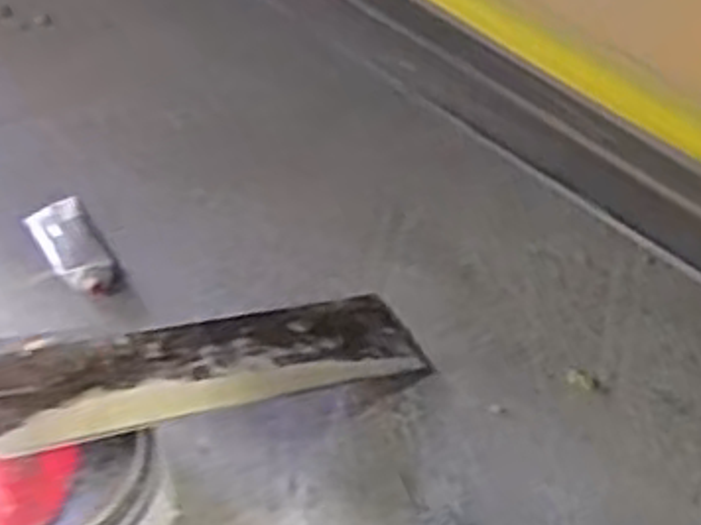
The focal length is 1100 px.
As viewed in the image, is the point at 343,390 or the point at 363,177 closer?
the point at 343,390

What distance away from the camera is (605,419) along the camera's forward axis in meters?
0.871

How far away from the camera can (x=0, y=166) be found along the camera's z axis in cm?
99.1

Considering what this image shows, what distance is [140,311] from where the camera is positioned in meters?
0.933

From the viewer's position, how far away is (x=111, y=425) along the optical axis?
77.5 centimetres

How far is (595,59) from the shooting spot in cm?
43.7

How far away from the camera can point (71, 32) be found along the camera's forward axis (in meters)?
1.088

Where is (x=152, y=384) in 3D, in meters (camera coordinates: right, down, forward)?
(-0.138, 0.087, 0.804)

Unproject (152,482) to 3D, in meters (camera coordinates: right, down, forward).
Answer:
(-0.135, 0.154, 0.790)

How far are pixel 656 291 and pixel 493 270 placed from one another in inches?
5.65

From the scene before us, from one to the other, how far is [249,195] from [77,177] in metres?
0.147

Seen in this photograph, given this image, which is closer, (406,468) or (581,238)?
(406,468)

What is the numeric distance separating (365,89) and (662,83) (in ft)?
2.001

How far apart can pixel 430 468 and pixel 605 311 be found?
0.206 m

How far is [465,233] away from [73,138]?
14.24 inches

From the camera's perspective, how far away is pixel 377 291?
936mm

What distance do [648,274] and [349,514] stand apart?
33.0cm

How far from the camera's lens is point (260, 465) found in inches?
34.08

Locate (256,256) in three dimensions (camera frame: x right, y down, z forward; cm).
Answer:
(-7.8, -0.5, 95.5)

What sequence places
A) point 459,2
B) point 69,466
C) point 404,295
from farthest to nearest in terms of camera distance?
point 404,295 → point 69,466 → point 459,2

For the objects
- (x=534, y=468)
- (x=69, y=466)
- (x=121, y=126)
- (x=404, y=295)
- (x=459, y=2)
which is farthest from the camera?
(x=121, y=126)

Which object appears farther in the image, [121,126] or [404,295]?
[121,126]

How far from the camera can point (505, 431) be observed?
86.7 cm
